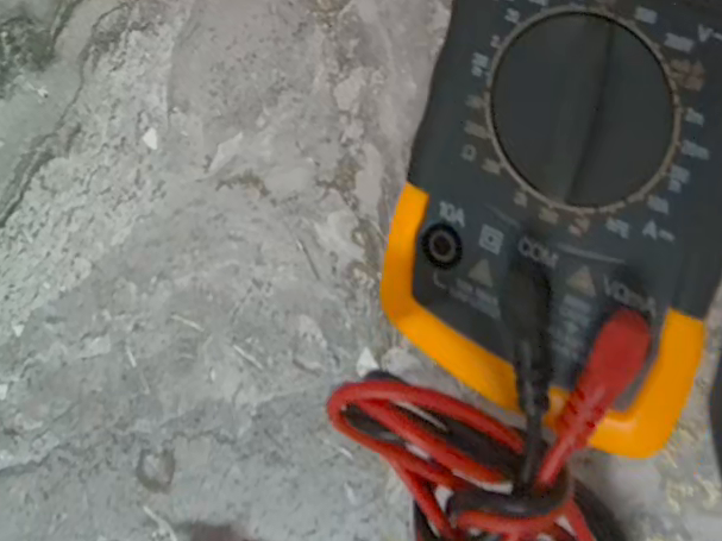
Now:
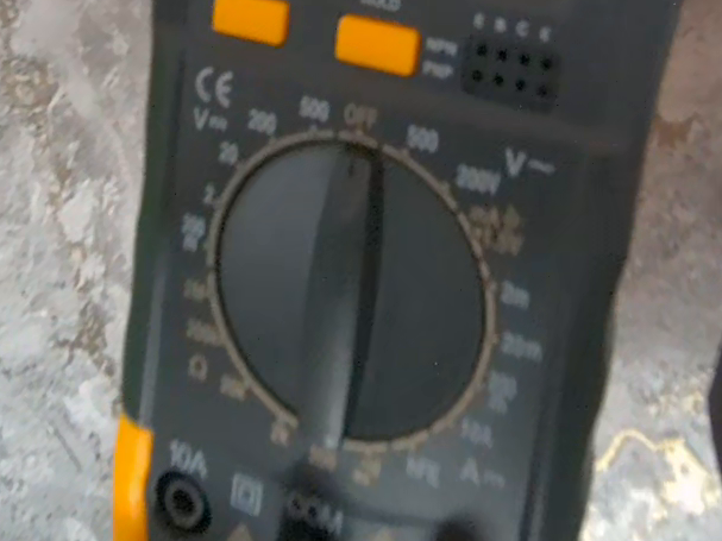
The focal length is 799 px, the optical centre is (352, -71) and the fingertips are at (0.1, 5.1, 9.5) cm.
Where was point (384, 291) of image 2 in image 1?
[608, 109]
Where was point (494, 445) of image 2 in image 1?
[669, 213]
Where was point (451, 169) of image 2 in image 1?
[662, 35]
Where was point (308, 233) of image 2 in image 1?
[560, 68]
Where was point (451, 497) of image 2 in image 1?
[634, 246]
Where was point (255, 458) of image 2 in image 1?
[500, 215]
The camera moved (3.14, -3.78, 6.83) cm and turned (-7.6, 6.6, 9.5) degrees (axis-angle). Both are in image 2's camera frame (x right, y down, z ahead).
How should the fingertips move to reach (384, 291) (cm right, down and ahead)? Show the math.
Match in image 1: (608, 109)
Lens distortion: small
Without the rotation = (608, 109) rotated by (7.6, -6.6, -9.5) degrees = (523, -38)
Disparity in y = -38 - 291 = -329 px
Pixels from centre = -38 - (-71) = 33 px
Depth = (focal length * move down - pixels from centre * move ahead) / disparity = (799 * (-3.78) - 33 * 6.83) / (-329) = (-3020.22 - 225.39) / (-329) = -3245.61 / (-329) = 9.9 cm
Right of the camera ~ 0.4 cm
Down from the camera ~ 4.2 cm
Offset = (right, down, depth) - fingertips = (0.4, 4.2, 9.9) - (0.1, 5.1, 9.5) = (0.3, -0.9, 0.4) cm
Would closing now pinch that exact spot? maybe
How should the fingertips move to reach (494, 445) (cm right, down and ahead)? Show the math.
Match in image 1: (669, 213)
Lens distortion: small
Without the rotation = (669, 213) rotated by (7.6, -6.6, -9.5) degrees = (589, 46)
Disparity in y = 46 - 445 = -399 px
Pixels from centre = 46 - (-71) = 117 px
Depth = (focal length * move down - pixels from centre * move ahead) / disparity = (799 * (-3.78) - 117 * 6.83) / (-399) = (-3020.22 - 799.11) / (-399) = -3819.33 / (-399) = 9.6 cm
Right of the camera ~ 1.7 cm
Down from the camera ~ 5.8 cm
Offset = (right, down, depth) - fingertips = (1.7, 5.8, 9.6) - (0.1, 5.1, 9.5) = (1.6, 0.7, 0.1) cm
Would closing now pinch that exact spot? yes
